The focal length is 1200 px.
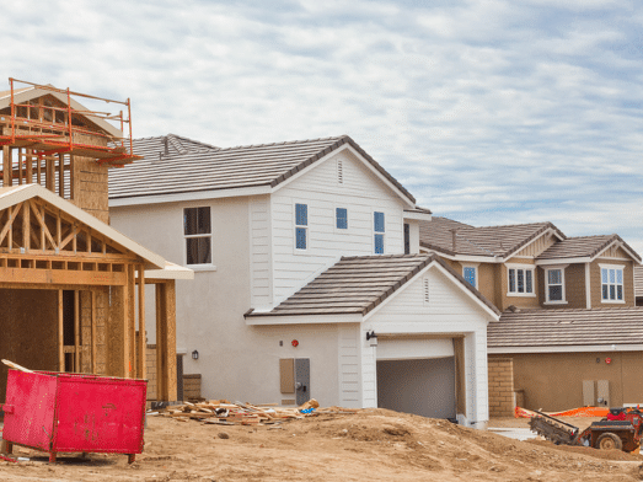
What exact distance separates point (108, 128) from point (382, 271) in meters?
8.08

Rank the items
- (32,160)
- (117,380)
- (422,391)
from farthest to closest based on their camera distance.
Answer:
(422,391), (32,160), (117,380)

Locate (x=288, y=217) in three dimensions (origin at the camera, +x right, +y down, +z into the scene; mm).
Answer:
(-876, -630, 31510)

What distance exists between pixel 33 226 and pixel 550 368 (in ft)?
79.9

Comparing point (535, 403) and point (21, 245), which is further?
point (535, 403)

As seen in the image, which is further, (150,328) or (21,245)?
(150,328)

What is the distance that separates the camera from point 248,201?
1222 inches

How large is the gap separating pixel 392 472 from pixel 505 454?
4.49m

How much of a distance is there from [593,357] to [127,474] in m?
26.9

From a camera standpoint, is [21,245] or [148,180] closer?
[21,245]

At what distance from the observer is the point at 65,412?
17721 mm

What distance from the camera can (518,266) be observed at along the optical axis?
1888 inches

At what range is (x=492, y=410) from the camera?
134ft

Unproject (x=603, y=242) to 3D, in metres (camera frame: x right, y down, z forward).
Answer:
(11.31, 0.09, 49.29)

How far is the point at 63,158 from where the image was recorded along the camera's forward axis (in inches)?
1204

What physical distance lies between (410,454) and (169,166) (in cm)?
1561

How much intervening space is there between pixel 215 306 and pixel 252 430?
8.73 m

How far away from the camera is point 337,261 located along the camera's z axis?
33.2 metres

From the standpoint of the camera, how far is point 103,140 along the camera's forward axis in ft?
101

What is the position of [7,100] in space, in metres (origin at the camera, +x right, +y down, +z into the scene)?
(-7.42, -3.34, 27.94)

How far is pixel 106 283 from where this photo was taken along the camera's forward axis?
22.8 metres

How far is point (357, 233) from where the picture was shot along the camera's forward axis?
3424 cm

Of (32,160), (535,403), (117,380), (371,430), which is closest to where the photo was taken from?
(117,380)
